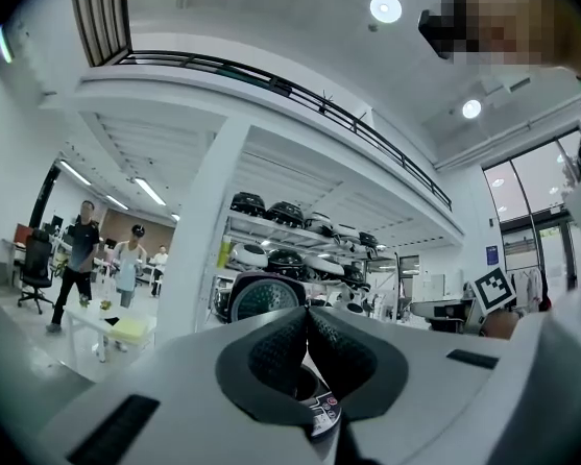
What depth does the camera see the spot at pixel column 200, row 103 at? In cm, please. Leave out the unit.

109.0

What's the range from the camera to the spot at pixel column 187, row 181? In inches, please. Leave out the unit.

113.5

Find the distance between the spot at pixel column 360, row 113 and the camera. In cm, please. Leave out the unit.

317.4

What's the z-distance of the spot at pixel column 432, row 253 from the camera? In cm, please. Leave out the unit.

368.3

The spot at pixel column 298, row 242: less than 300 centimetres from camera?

Yes

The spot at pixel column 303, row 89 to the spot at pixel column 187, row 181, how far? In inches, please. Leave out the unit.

107.5

